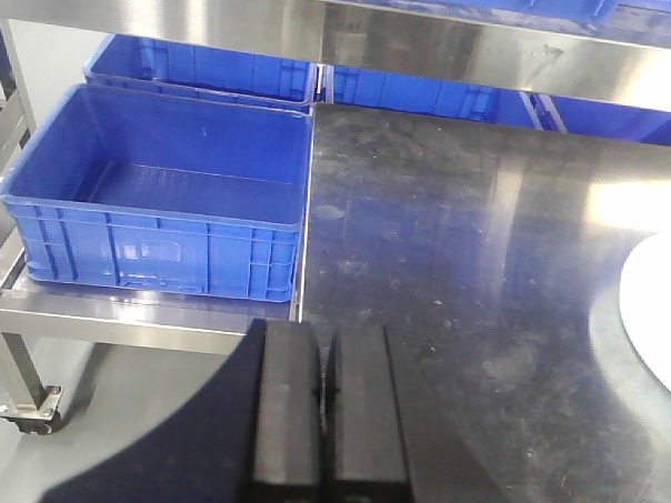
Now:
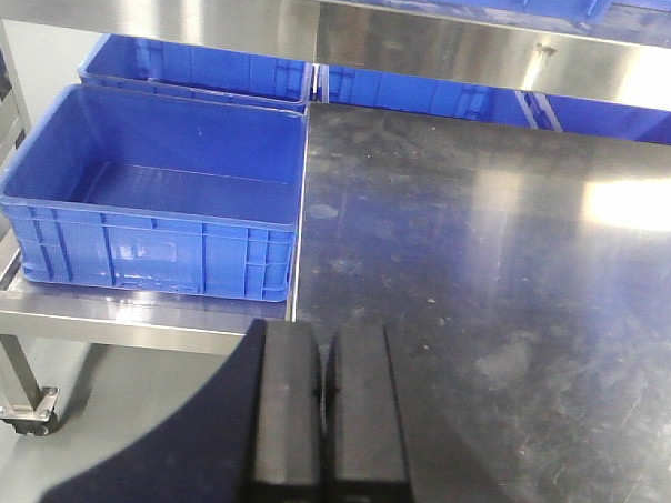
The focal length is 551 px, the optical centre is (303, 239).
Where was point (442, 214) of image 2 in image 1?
[448, 216]
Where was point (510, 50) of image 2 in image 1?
[517, 51]
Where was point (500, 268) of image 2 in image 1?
[506, 269]
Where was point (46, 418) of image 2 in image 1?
[49, 416]
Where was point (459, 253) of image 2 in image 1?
[465, 255]
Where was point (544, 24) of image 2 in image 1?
[551, 26]
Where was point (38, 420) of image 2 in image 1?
[41, 419]
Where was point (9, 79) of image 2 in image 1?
[14, 78]
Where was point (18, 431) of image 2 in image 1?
[21, 430]
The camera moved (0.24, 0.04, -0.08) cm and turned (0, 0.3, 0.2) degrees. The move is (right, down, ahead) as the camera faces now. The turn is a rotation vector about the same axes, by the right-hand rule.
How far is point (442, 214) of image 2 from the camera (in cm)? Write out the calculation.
Match in image 1: (448, 216)
Lens distortion: small
Without the rotation = (448, 216) rotated by (0, -0.3, -0.2) degrees = (445, 216)
Disparity in x = 445 - 442 = 3 px, too small to triangulate
Depth ~ 44.9 cm
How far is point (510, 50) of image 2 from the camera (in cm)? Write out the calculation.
Match in image 1: (517, 51)
Lens distortion: small
Without the rotation = (517, 51) rotated by (0, -0.3, -0.2) degrees = (513, 51)
Disparity in x = 513 - 510 = 3 px, too small to triangulate
Depth ~ 51.4 cm
